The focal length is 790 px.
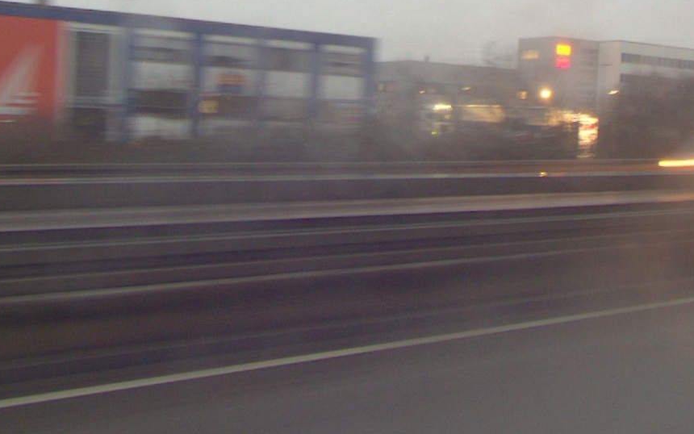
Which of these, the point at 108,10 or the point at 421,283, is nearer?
the point at 421,283

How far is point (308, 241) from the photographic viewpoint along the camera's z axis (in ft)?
21.6

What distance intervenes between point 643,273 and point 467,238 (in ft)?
6.88

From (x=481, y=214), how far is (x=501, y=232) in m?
0.45

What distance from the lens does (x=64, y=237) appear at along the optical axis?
587 centimetres

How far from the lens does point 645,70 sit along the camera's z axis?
31.8 meters

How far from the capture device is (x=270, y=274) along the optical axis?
7.19 m

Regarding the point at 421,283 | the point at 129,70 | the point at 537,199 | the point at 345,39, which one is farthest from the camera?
the point at 345,39

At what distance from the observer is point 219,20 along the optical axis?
152 ft

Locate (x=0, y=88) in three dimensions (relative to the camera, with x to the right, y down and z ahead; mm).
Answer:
(-18356, -6501, 41033)

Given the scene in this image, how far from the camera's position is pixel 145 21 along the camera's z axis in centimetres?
4418

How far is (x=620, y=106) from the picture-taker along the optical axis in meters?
30.1

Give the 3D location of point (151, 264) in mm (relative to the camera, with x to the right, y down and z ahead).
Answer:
(-1434, 332, 5838)

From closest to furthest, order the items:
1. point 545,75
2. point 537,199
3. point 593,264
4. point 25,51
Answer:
point 593,264 < point 537,199 < point 25,51 < point 545,75

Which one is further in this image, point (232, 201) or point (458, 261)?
point (458, 261)

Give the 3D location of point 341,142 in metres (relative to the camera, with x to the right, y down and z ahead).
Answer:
(-0.16, -2.07, 22.75)

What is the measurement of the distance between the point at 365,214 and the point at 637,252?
3724 millimetres

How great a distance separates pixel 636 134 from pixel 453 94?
4019cm

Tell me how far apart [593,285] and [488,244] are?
1.04 m

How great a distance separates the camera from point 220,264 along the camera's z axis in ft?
19.9

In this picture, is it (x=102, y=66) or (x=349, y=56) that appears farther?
(x=349, y=56)

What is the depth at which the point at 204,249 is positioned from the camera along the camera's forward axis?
20.0 feet

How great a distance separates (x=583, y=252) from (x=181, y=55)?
131 ft
